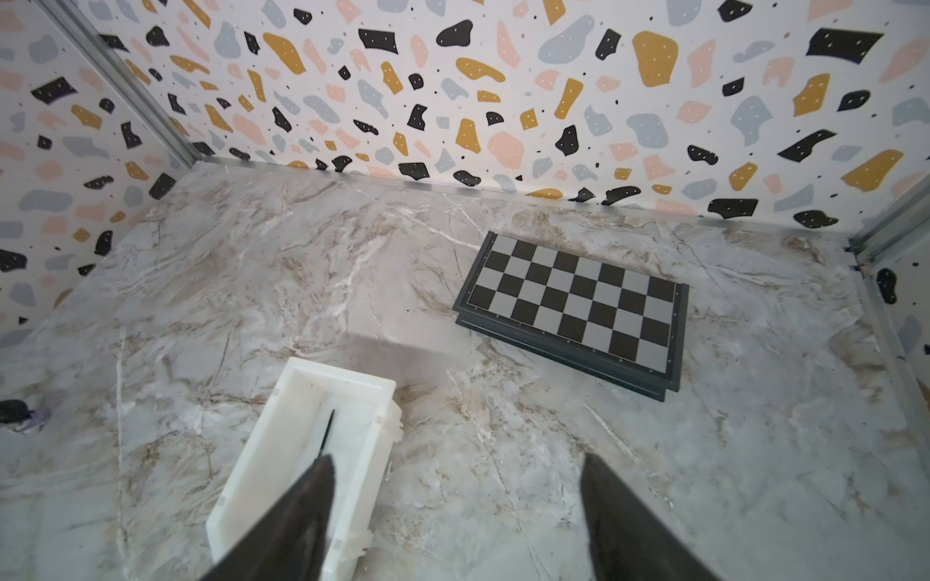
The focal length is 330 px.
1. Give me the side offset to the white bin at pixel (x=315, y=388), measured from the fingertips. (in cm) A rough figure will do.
left 17
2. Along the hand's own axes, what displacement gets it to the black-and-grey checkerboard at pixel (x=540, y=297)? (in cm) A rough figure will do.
right 9 / down 9 / forward 28
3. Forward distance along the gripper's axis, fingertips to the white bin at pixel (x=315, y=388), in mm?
222
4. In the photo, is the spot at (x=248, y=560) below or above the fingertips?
Below
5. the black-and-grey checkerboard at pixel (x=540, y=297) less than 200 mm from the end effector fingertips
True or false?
False
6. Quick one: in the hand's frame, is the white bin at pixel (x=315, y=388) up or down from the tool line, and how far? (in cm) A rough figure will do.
down 17
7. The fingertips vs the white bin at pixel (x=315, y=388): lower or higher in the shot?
Lower
